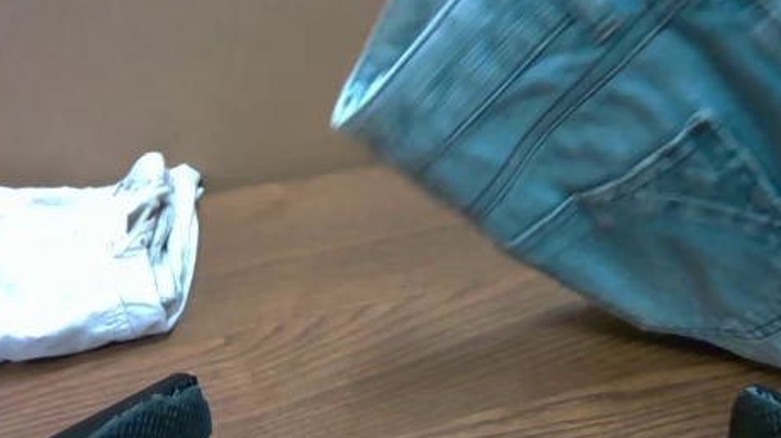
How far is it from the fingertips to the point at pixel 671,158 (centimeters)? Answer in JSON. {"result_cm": 16.9}
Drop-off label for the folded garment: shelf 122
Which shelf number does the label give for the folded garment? Shelf 122
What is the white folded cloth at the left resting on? The white folded cloth is resting on a brown wood-grain surface.
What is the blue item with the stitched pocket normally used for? Wearing as clothing
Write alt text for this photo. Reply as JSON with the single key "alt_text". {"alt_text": "A blue denim garment held at an angle above a wood-grain table, with a folded white cloth at the left and dark gripper tips at the bottom edge."}
